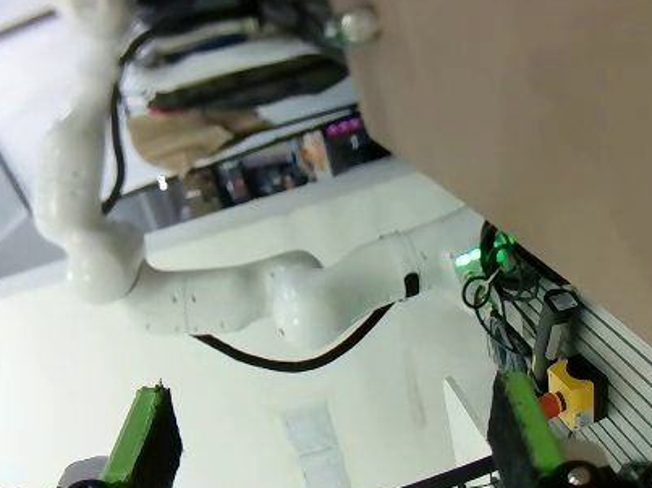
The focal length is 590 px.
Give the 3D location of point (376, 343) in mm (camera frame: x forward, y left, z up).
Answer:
(1727, -146, -290)

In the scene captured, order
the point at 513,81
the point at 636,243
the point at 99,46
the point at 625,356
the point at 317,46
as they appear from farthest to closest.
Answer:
the point at 317,46 → the point at 99,46 → the point at 625,356 → the point at 513,81 → the point at 636,243

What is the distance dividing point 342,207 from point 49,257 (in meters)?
1.18

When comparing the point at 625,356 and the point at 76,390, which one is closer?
the point at 625,356

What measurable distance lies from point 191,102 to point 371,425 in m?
1.10

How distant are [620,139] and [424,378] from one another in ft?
5.00

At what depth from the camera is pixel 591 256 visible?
408mm

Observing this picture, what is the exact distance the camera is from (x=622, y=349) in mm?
658

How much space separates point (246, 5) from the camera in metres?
1.54

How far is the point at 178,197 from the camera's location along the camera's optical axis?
223.4cm

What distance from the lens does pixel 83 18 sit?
31.37 inches

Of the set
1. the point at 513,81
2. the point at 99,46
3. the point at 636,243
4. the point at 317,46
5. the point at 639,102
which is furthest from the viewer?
the point at 317,46

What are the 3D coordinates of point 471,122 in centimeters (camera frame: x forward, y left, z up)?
(56.4, -14.2, 11.8)

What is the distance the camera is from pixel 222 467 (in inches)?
71.07

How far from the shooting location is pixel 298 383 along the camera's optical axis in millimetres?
1741

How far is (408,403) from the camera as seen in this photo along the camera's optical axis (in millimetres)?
1788

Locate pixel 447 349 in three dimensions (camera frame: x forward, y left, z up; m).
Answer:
(1.745, -0.361, -0.318)

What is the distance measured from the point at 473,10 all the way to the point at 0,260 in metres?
2.14

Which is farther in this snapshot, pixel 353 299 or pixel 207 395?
pixel 207 395

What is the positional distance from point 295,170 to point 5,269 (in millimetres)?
1183

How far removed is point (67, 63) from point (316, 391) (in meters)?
1.39

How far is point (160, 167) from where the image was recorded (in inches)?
65.74

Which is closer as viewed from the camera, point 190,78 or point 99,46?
point 99,46
